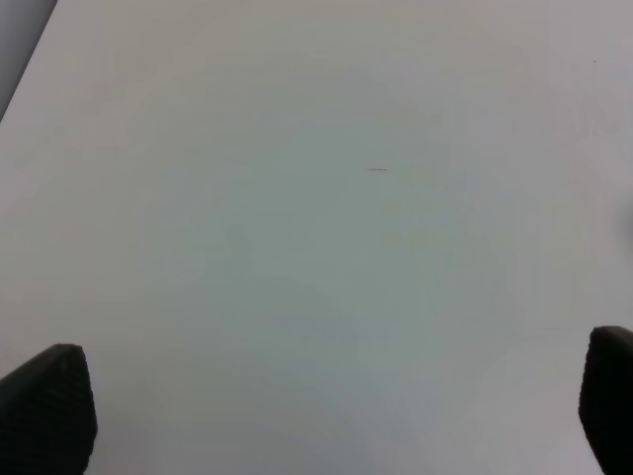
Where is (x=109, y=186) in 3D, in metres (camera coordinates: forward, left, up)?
(0.428, 0.148, 0.037)

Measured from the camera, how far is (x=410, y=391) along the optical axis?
1.183 ft

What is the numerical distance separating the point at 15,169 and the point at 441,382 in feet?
1.07

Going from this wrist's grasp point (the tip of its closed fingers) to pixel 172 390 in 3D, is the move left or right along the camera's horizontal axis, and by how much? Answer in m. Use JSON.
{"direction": "left", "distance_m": 0.090}

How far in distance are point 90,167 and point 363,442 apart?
269 mm

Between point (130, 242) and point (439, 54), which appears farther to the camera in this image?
point (439, 54)

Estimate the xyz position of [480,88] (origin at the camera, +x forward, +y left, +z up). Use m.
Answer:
(0.494, -0.131, 0.122)

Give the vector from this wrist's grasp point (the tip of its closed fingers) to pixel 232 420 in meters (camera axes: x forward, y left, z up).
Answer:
(0.227, 0.053, -0.076)

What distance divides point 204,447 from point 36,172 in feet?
0.76

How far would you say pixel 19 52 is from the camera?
500 millimetres

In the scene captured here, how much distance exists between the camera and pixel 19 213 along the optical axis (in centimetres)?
41.4

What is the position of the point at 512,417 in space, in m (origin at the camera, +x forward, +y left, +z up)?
(0.355, -0.113, -0.104)

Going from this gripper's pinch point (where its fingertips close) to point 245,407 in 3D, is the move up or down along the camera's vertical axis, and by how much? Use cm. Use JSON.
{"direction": "down", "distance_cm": 7.0}

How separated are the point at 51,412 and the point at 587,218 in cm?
40.6

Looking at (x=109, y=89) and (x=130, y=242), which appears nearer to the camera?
(x=130, y=242)

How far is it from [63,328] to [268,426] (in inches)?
5.52

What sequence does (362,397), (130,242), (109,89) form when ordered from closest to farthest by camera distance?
(362,397) < (130,242) < (109,89)

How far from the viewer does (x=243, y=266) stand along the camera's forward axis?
400 millimetres

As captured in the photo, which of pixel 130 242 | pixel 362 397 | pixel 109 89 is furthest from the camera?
pixel 109 89

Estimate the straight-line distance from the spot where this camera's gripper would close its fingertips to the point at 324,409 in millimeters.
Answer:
244

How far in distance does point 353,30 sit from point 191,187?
20.9 cm

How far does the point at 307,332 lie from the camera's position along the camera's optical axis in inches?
14.86

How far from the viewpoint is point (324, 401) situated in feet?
1.17

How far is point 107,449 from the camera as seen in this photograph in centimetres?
33.7

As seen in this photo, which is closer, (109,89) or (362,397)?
(362,397)

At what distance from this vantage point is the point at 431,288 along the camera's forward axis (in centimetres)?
39.7

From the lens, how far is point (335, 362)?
0.37 m
